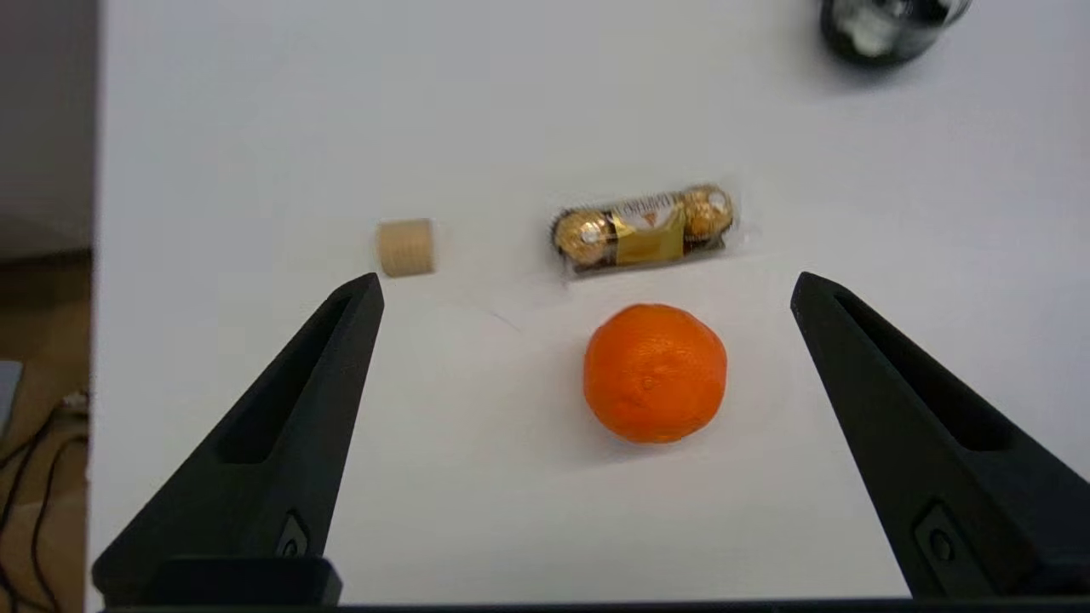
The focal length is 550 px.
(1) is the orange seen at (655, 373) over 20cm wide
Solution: nope
